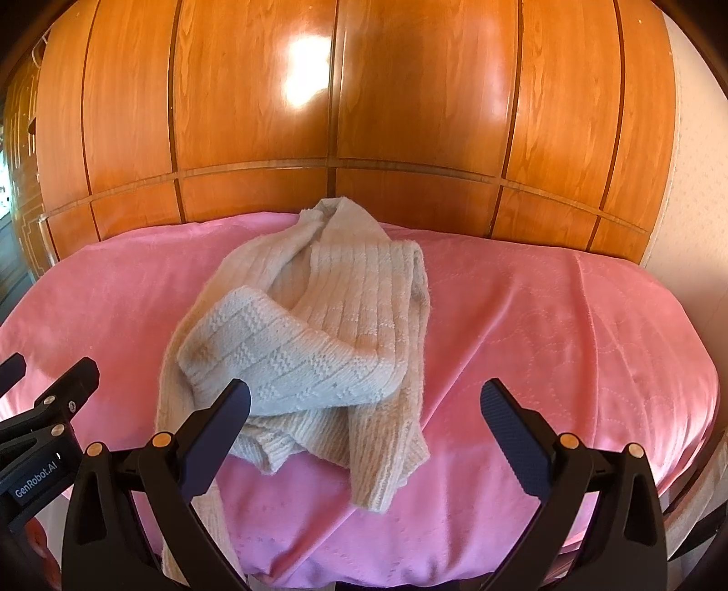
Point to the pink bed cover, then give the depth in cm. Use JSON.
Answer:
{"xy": [546, 328], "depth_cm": 34.9}

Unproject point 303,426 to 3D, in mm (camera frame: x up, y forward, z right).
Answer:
(-95, 199, -47)

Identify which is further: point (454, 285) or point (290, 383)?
point (454, 285)

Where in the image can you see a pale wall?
[696,181]

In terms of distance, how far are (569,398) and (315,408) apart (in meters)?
0.287

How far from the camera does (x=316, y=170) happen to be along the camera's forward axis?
0.566 meters

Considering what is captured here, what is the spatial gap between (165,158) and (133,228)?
24.2 centimetres

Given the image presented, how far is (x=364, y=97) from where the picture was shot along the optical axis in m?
0.469

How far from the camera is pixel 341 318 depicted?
0.289m

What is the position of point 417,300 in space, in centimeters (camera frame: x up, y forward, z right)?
(0.4, 36.4, 7.0)

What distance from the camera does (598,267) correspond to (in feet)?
1.591

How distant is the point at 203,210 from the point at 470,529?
0.784 m

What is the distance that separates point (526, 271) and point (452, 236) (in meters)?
0.178

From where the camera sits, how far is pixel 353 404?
0.207m

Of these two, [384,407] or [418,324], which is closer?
[384,407]

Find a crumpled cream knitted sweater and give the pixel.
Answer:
(328, 328)

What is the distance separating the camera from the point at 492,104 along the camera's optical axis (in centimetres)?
45.1

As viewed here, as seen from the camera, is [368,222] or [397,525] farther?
[368,222]

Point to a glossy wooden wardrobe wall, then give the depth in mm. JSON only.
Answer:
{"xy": [336, 113], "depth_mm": 492}

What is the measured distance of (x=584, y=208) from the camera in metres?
0.546

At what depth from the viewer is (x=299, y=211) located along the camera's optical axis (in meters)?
0.622
